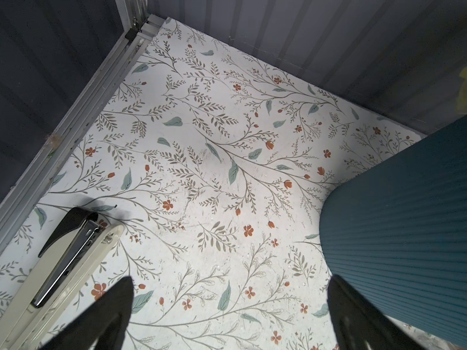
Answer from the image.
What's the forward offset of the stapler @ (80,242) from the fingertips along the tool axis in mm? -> 120
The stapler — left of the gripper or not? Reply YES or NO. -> YES
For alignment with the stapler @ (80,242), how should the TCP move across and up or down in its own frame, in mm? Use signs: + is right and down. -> [-179, 88]
